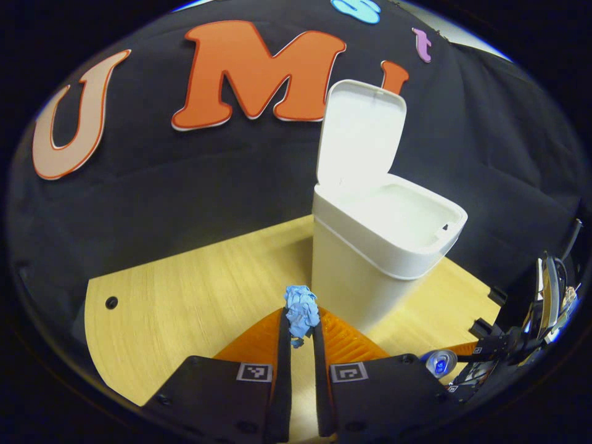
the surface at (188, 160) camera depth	34.0 cm
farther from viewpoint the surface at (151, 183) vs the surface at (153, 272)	the surface at (153, 272)
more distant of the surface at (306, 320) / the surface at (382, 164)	the surface at (382, 164)
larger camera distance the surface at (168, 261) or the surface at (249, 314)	the surface at (168, 261)
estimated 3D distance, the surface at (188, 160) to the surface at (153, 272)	35.4 cm
